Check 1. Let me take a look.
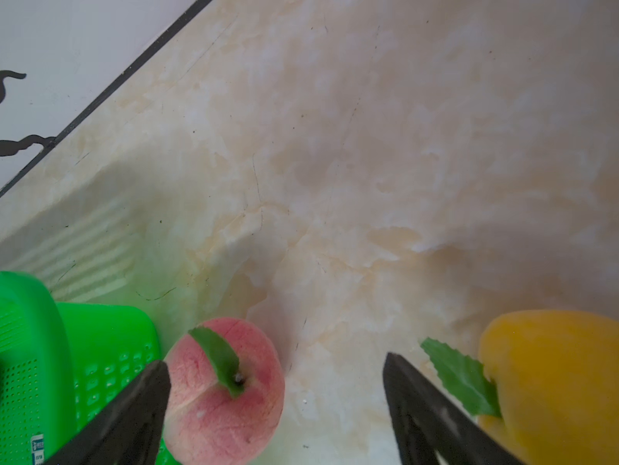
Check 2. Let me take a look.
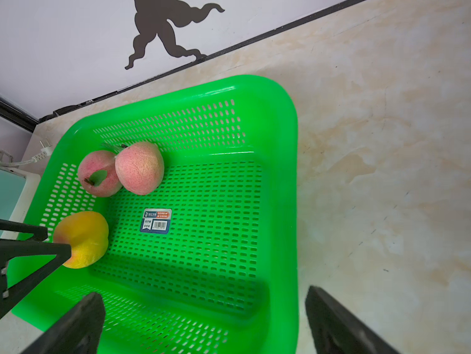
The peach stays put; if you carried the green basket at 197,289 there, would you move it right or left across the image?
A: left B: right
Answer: A: left
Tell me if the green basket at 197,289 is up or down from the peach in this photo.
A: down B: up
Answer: A: down
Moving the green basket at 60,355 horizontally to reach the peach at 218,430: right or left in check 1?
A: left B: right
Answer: B: right
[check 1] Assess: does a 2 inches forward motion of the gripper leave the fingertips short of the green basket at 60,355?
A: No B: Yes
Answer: A: No
